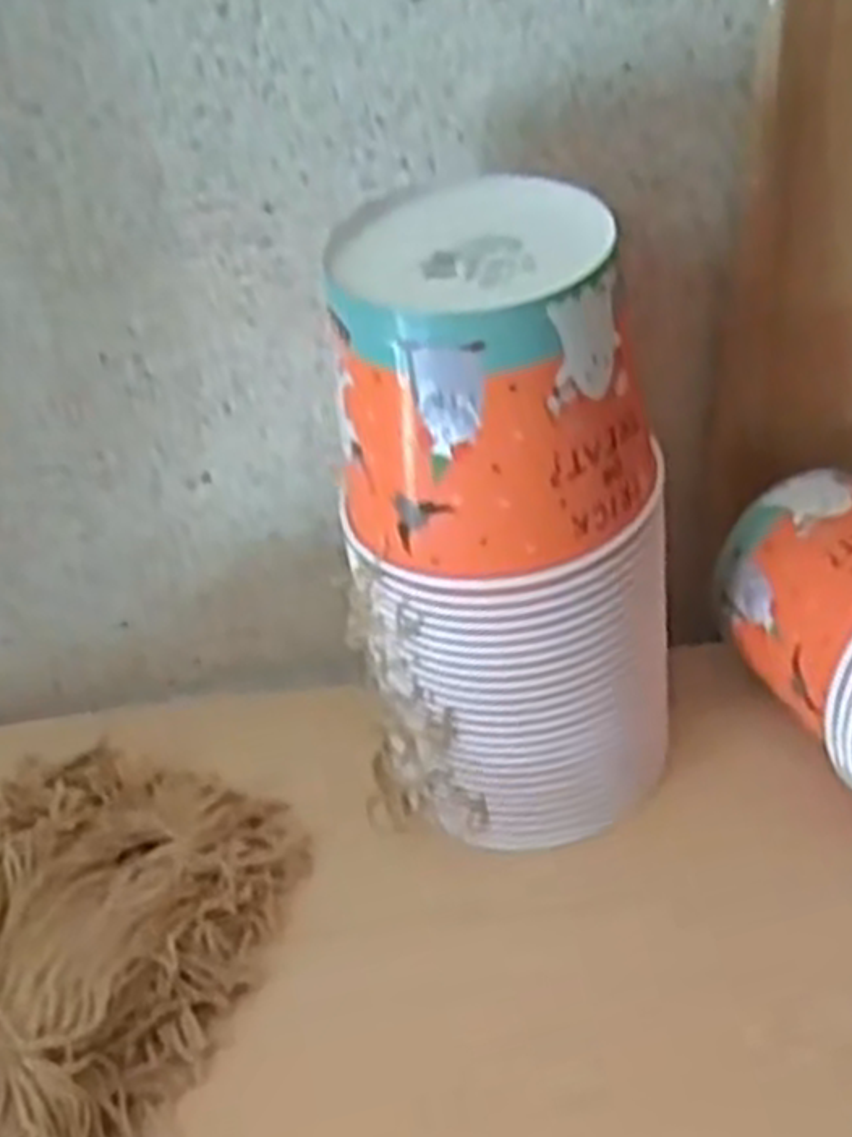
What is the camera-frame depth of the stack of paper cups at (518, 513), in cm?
66.3
